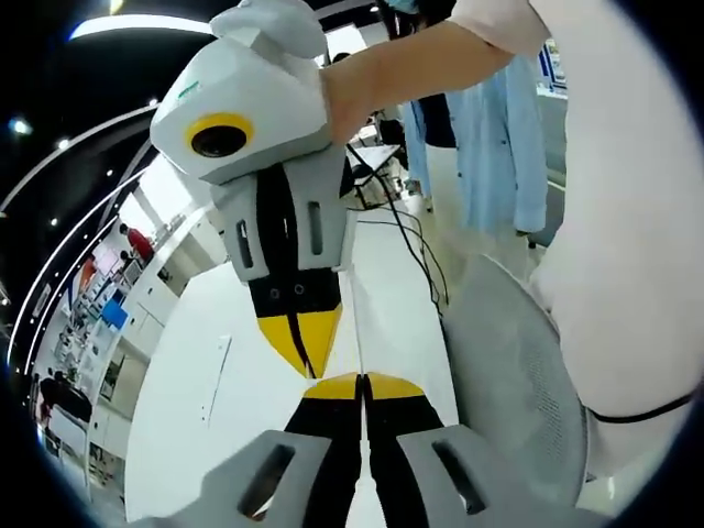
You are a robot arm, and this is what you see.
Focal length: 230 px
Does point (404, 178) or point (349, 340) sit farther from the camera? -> point (404, 178)
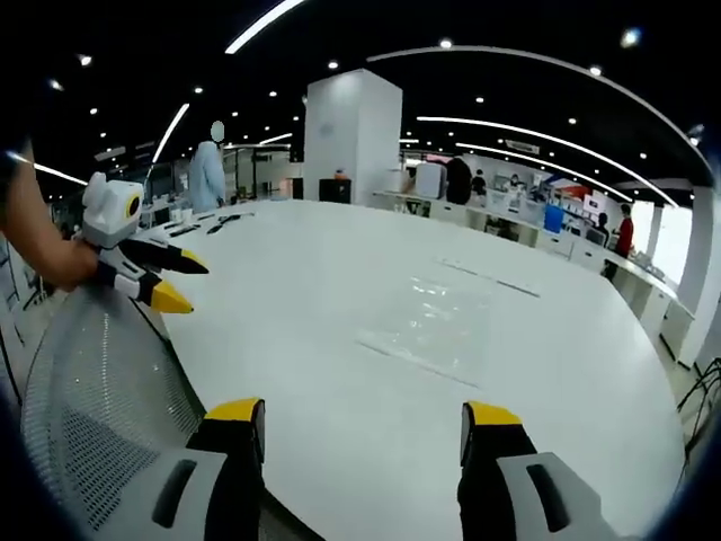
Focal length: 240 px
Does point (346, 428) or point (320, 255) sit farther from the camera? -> point (320, 255)
